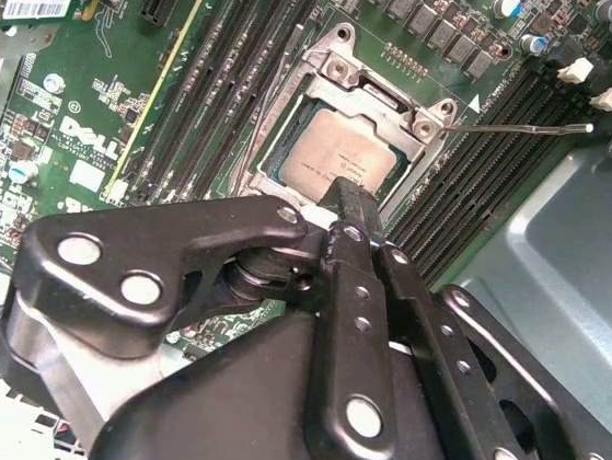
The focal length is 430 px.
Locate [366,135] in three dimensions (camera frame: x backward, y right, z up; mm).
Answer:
(-194, 27, 43)

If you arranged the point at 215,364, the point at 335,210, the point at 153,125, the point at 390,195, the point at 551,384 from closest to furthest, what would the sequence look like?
1. the point at 215,364
2. the point at 551,384
3. the point at 335,210
4. the point at 153,125
5. the point at 390,195

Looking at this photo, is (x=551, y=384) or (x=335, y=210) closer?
(x=551, y=384)

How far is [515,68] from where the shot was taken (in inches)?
7.40

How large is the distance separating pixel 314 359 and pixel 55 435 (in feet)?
0.793

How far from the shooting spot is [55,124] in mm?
197

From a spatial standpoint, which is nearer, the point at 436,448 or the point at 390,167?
the point at 436,448

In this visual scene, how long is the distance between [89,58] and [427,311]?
0.570 ft

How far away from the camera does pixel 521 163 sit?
20.7 cm

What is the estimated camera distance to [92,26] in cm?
17.9

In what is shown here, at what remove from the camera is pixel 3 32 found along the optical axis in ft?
0.431

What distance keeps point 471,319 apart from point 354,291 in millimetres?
39

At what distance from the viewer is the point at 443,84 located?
0.627 ft

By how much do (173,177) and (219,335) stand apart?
0.327 ft

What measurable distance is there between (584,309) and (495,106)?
95 mm

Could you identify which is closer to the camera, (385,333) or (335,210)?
(385,333)

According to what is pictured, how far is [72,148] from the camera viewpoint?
0.665 feet

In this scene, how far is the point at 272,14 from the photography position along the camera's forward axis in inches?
6.90

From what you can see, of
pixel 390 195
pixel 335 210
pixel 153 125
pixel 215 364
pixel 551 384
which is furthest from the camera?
pixel 390 195

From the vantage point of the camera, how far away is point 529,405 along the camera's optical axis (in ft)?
0.312

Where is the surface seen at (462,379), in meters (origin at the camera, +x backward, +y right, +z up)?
(-0.079, 0.029, -0.028)

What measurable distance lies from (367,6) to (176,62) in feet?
0.264

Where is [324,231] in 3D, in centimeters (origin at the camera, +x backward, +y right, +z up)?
(-12.7, 0.6, 0.0)
